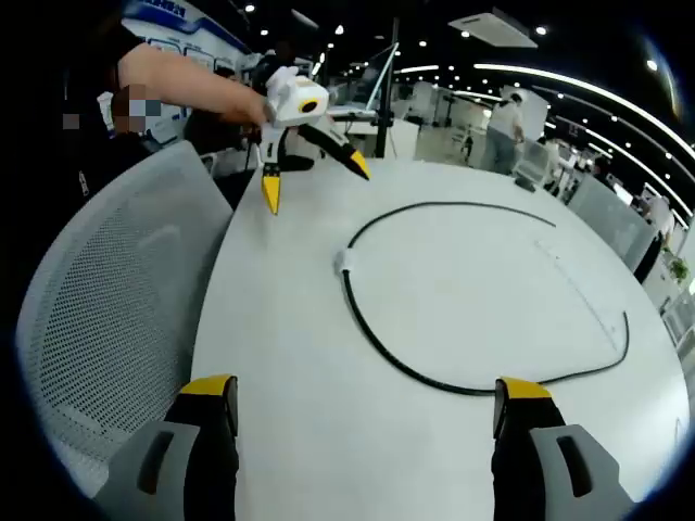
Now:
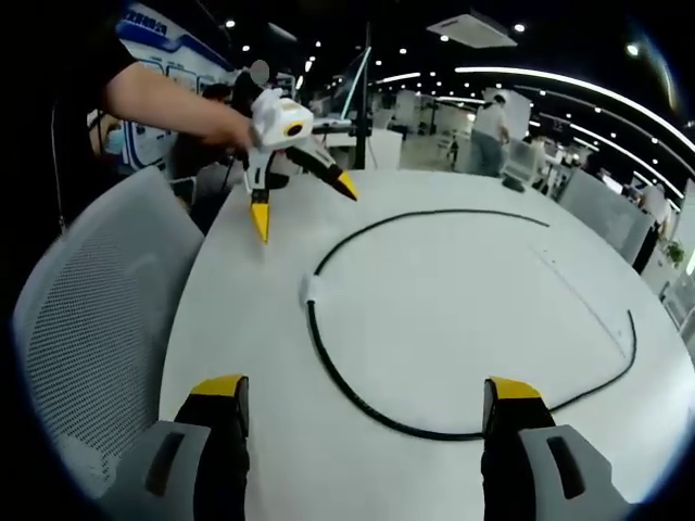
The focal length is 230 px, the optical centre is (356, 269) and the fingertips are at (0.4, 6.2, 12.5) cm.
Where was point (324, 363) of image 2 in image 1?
[359, 323]
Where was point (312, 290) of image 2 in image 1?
[347, 260]
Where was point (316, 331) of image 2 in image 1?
[351, 296]
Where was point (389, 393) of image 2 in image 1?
[413, 353]
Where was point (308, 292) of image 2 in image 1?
[343, 262]
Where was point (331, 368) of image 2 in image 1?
[365, 327]
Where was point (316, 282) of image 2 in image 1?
[350, 254]
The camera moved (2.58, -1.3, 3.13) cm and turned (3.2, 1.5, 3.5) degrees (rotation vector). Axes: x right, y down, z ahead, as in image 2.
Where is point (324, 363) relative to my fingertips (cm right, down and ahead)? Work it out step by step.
Match in image 1: (359, 323)
Lens distortion: too large to triangulate
Estimated depth ≈ 18.2 cm
Right of the camera ≈ -2.7 cm
Down from the camera ≈ 7.9 cm
Offset = (right, down, depth) - fingertips = (-2.7, 7.9, 18.2) - (0.4, 6.2, 12.5) = (-3.1, 1.7, 5.7) cm
Would the fingertips close on that exact spot? no
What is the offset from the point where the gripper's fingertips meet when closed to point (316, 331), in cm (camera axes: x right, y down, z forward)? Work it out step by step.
Match in image 1: (351, 296)
Lens distortion: small
Corrected for the turn = (351, 296) rotated by (-3.2, -1.5, -3.5) degrees = (347, 310)
Parallax in x = 347 - 316 = 31 px
Pixels from centre = 347 - 356 = -9 px
Depth = (focal length × move right - pixels from centre × move ahead) / parallax = (230 × 2.58 - (-9) × 3.13) / 31 = (593.4 - (-28.17)) / 31 = 621.57 / 31 = 20.1 cm
Right of the camera ≈ -3.6 cm
Down from the camera ≈ 5.6 cm
Offset = (right, down, depth) - fingertips = (-3.6, 5.6, 20.1) - (0.4, 6.2, 12.5) = (-4.0, -0.6, 7.6) cm
Would the fingertips close on that exact spot? no
